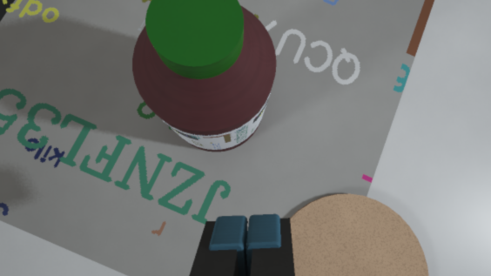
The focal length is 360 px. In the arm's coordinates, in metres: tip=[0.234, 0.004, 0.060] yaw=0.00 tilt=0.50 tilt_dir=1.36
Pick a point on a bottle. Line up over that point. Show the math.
Bottle: at (205, 63)
Going straight down, the gripper lands at: (244, 214)
Gap right in the picture ≈ -0.013 m
Gap up in the picture ≈ 0.052 m
Picture right, in the arm's axes = (cos(yaw), sin(yaw)) = (cos(0.00), sin(0.00)) = (1.000, 0.000)
Picture up, in the arm's axes = (-sin(yaw), cos(yaw)) = (0.000, 1.000)
Move = gap right × picture right + gap up × picture up = -0.013 × (1.000, 0.000) + 0.052 × (0.000, 1.000) = (-0.013, 0.052) m
Goal = tip + move = (0.234, 0.004) + (-0.013, 0.052) = (0.221, 0.056) m
Length of the move = √((-0.013)² + 0.052²) = 0.054 m
Lined up to begin with (within 0.02 m)? 0.054 ≥ 0.02, so no
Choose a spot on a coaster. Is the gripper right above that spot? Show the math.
Coaster: at (357, 261)
Going straight down, the gripper lands at: (244, 214)
Gap right in the picture ≈ 0.065 m
Gap up in the picture ≈ -0.030 m
Picture right, in the arm's axes = (cos(yaw), sin(yaw)) = (cos(0.00), sin(0.00)) = (1.000, 0.000)
Picture up, in the arm's axes = (-sin(yaw), cos(yaw)) = (0.000, 1.000)
Move = gap right × picture right + gap up × picture up = 0.065 × (1.000, 0.000) + (-0.030) × (0.000, 1.000) = (0.065, -0.030) m
Goal = tip + move = (0.234, 0.004) + (0.065, -0.030) = (0.299, -0.026) m
Length of the move = √(0.065² + (-0.030)²) = 0.072 m
Lined up (within 0.02 m)? 0.072 ≥ 0.02, so no
